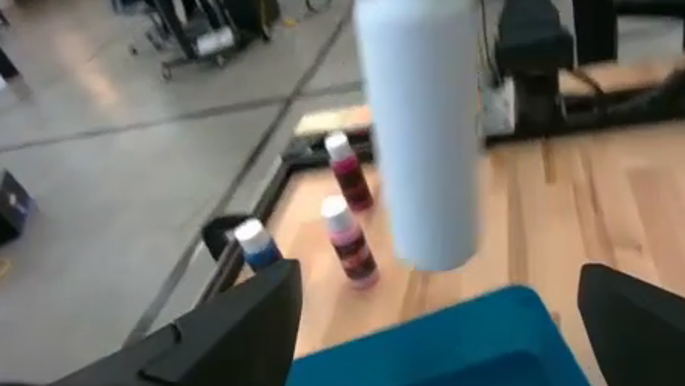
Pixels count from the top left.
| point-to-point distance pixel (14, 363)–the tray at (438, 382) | 2.25 m |
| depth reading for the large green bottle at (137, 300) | not in view |
